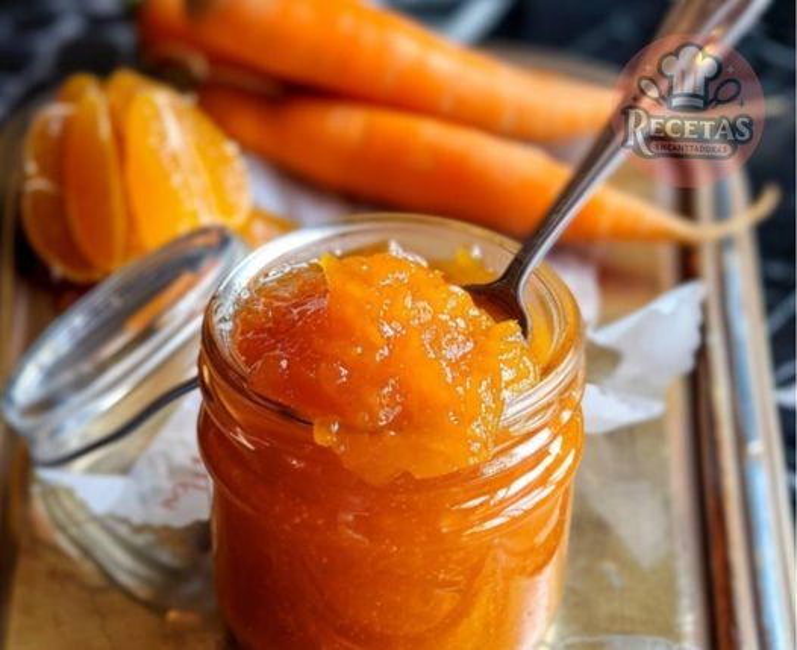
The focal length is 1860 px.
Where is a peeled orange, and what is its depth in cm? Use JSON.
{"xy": [125, 175], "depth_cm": 46.6}
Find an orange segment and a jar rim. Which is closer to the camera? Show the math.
Orange segment: pixel (94, 182), depth: about 46.5 cm
Jar rim: pixel (375, 225), depth: about 37.1 cm
Depths: 37.1 < 46.5
Closer: jar rim
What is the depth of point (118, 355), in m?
0.437
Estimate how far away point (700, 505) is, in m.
0.398
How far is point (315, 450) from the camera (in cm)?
32.1
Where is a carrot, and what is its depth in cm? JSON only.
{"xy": [432, 168], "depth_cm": 51.0}
